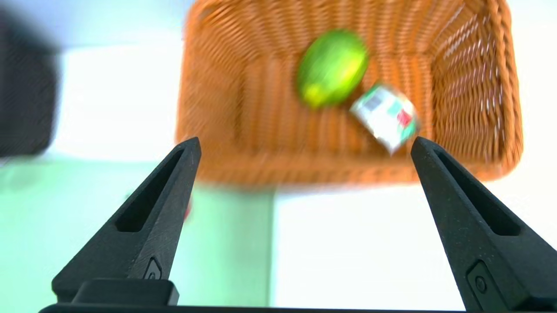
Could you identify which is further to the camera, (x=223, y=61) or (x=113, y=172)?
(x=113, y=172)

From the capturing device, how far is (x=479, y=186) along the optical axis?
8.6 cm

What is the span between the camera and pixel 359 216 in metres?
0.314

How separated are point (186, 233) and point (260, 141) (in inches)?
5.50

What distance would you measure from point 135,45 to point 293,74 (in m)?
0.234

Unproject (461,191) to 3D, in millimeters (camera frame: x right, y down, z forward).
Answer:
(54, 10, 84)

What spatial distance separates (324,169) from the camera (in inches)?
9.52

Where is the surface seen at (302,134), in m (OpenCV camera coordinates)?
(0.025, -0.028, 0.328)

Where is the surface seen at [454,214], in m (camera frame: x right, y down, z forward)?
(0.052, 0.017, 0.084)

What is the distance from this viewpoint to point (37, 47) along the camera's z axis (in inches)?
14.76

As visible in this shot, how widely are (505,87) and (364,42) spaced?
0.148 metres

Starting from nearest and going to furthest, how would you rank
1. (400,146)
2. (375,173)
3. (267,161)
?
(375,173), (267,161), (400,146)

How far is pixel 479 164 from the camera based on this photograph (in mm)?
230

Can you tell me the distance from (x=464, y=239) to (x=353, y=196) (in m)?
0.242

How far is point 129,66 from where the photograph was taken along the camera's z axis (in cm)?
39.4

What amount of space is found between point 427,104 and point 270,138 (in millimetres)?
181

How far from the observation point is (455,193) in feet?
0.275

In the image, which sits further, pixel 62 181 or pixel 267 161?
pixel 62 181

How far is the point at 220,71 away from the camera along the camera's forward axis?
0.318 metres

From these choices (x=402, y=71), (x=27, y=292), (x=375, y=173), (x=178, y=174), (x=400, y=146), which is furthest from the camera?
(x=27, y=292)

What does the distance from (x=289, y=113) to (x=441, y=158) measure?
0.245m

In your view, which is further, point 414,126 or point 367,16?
point 367,16

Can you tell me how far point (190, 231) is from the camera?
1.097ft
